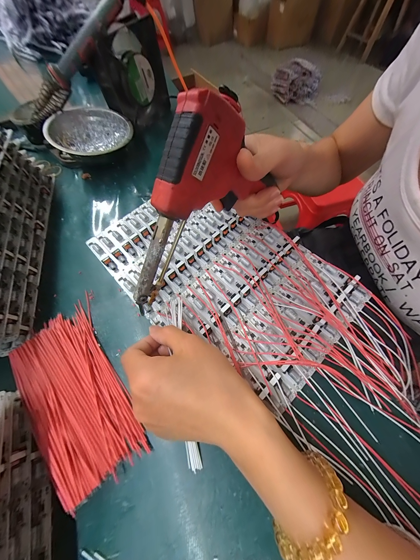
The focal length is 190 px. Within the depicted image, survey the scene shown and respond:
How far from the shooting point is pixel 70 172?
34.0cm

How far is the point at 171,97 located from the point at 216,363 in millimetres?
501

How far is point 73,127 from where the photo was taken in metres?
0.33

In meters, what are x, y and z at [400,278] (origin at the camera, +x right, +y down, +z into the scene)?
(0.210, -0.001, 0.207)

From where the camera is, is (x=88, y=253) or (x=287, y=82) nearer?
(x=88, y=253)

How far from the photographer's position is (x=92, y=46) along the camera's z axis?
0.26 metres

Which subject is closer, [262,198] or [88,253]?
[262,198]

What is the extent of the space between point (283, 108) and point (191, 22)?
908mm

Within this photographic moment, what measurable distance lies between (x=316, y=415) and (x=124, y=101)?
20.85 inches

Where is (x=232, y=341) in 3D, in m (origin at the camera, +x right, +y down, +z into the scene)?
(0.023, 0.063, 0.193)

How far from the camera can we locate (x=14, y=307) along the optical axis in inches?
8.12

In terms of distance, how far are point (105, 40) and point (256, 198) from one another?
31.6 centimetres

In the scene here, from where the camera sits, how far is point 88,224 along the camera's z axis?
276mm

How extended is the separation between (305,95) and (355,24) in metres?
0.89

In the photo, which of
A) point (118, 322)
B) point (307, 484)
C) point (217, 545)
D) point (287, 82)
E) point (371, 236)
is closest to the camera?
point (307, 484)

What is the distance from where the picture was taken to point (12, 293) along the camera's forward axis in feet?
0.68

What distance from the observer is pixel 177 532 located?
14.1 cm

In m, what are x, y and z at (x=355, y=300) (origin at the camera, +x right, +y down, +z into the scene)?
(0.153, 0.022, 0.198)

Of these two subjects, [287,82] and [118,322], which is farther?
[287,82]

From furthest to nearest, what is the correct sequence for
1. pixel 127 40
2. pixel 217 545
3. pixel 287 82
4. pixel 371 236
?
pixel 287 82, pixel 127 40, pixel 371 236, pixel 217 545

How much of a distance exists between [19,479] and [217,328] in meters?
0.19

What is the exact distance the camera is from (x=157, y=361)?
0.14 m

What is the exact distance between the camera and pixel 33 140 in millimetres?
365
